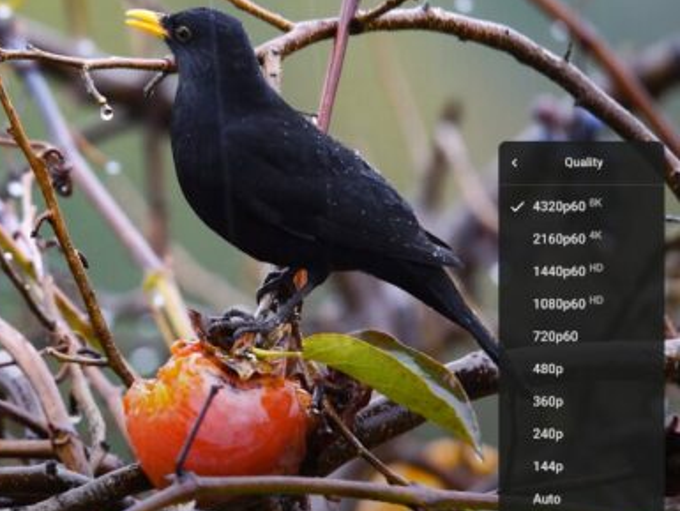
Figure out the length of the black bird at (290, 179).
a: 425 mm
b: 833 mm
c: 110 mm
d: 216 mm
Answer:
d: 216 mm
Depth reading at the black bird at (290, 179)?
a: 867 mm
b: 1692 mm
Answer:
a: 867 mm
